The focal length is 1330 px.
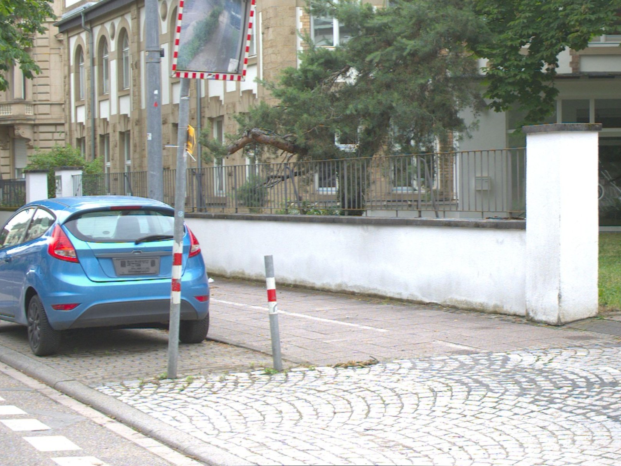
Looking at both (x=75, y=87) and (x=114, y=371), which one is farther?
(x=75, y=87)

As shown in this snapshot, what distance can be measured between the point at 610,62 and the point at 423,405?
2589 cm

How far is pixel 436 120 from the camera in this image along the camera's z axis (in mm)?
26487

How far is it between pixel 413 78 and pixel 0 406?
1829cm

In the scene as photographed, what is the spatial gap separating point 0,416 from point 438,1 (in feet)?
64.5

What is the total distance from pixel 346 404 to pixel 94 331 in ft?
13.4

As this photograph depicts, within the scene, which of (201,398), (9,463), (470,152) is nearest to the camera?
(9,463)

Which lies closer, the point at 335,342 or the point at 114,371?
the point at 114,371

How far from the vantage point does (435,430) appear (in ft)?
28.0

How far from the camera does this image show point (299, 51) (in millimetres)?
33818

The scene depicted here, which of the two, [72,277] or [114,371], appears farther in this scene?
[72,277]

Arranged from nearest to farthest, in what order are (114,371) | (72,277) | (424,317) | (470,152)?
(114,371) < (72,277) < (424,317) < (470,152)

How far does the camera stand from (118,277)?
39.6 ft

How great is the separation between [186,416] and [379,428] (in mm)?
1403

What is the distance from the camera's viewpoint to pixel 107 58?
48.5m

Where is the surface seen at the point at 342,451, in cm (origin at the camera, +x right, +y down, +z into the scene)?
(19, 129, 791)

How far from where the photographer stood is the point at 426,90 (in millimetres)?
26419

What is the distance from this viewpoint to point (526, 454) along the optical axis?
7760 mm

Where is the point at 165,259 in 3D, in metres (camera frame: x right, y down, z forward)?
(-1.34, 0.25, 12.31)

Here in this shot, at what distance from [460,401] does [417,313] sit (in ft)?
17.4

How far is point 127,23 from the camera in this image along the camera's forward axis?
46328 mm

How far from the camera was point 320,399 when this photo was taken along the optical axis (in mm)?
9596

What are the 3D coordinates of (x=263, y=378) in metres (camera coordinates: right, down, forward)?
(-0.37, 1.14, 10.49)
